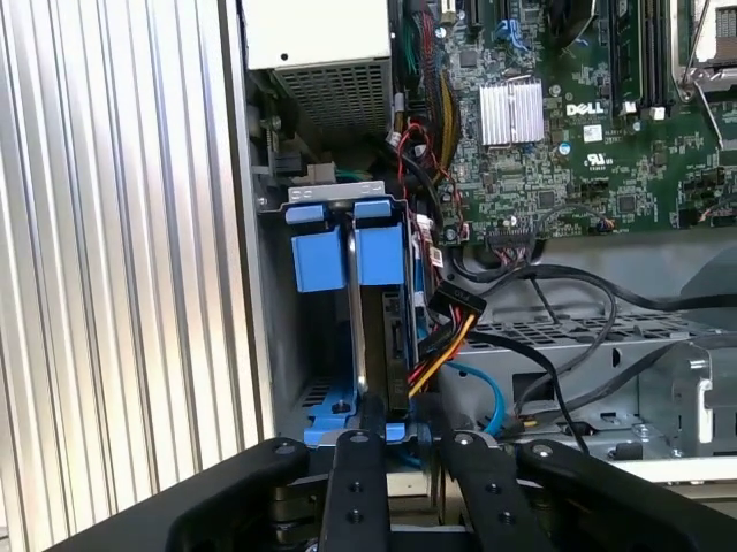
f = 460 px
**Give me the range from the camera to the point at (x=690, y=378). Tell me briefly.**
0.209 m, roughly.

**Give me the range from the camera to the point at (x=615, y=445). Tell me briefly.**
0.222 m, roughly.

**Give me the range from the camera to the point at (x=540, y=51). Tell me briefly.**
0.331 m, roughly.

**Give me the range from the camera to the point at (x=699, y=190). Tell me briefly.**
0.333 m, roughly.

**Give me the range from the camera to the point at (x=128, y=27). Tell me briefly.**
0.370 m, roughly.

